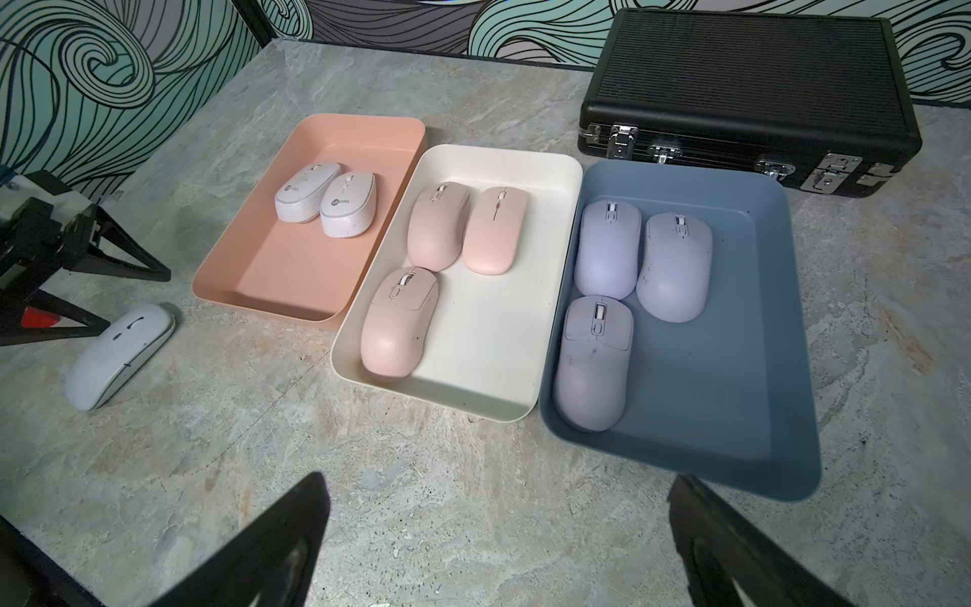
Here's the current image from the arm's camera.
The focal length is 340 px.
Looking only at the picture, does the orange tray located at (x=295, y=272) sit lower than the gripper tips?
no

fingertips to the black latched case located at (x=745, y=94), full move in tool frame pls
right 262 millimeters, up 109 millimeters, forward 349 millimeters

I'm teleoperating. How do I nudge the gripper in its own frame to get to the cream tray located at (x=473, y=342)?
left 20 millimeters, down 96 millimeters, forward 220 millimeters

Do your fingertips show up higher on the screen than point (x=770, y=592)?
yes

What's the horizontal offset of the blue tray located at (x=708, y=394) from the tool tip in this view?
right 180 millimeters

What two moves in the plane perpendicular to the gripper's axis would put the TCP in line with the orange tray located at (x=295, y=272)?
left 235 millimeters, down 63 millimeters

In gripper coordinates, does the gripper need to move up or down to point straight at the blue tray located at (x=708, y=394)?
down

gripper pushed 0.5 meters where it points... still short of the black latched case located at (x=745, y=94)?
no

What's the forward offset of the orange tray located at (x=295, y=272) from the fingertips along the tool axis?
approx. 307 millimeters

